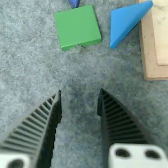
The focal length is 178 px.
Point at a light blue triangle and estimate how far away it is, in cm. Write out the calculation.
Location: (125, 17)
Edges: (115, 9), (134, 26)
Apparent size = sqrt((134 - 115)^2 + (26 - 9)^2) = 25 px
Actual size ≈ 2.2 cm
Distance from the camera = focal length * actual size / apparent size = 178 * 2.2 / 25 = 15.7 cm
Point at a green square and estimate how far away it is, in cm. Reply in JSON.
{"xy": [76, 26], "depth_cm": 15.5}
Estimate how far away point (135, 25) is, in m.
0.159
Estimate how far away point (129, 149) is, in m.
0.075
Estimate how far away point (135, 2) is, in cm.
16.4
